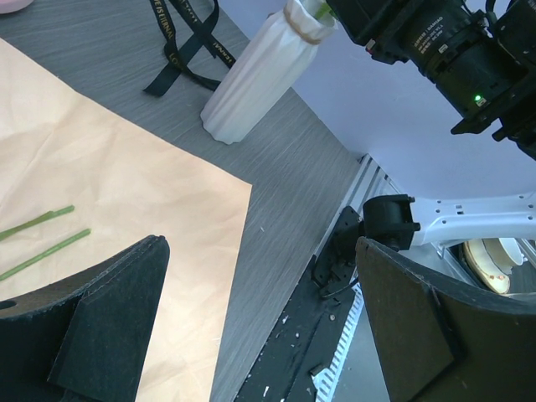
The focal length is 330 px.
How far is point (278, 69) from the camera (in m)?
0.42
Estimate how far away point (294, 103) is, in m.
0.72
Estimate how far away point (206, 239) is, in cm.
44.4
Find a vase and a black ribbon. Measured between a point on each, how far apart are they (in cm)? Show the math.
Vase: at (283, 48), depth ≈ 39.5 cm
Black ribbon: at (177, 58), depth ≈ 54.3 cm
Offset across the image ≈ 17.7 cm
Depth offset = 54.3 - 39.5 = 14.8 cm
Total distance = √(offset across the image² + depth offset²) = √(17.7² + 14.8²) = 23.1 cm
